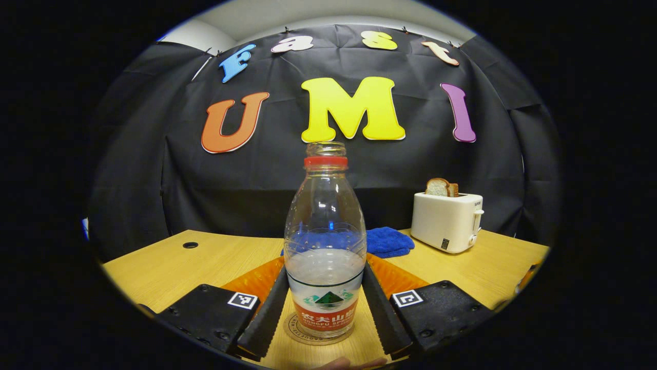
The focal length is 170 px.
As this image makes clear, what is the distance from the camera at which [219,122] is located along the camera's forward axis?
475 mm

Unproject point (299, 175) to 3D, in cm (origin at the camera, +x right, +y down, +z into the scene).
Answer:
(-8.2, -3.8, 46.7)

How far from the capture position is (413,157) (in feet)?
1.52

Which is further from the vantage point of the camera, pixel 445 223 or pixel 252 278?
pixel 445 223

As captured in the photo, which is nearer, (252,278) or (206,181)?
(252,278)

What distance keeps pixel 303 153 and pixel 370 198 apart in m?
0.25

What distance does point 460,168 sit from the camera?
1.467 ft

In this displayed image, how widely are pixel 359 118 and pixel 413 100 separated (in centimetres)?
24.1

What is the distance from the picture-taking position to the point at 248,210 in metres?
0.48

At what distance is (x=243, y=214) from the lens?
478mm

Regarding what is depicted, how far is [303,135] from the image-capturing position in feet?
1.55

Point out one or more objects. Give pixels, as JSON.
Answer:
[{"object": "clear water bottle", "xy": [324, 241]}, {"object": "round cork coaster", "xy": [308, 336]}]

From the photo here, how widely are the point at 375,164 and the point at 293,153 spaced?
0.816 ft

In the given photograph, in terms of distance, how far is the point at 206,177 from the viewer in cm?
46.1

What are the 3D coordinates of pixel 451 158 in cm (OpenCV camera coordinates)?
(44.0, -11.4, 44.6)

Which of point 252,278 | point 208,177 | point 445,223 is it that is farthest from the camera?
point 208,177

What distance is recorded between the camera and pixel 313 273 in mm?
84

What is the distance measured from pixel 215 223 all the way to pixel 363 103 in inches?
28.06
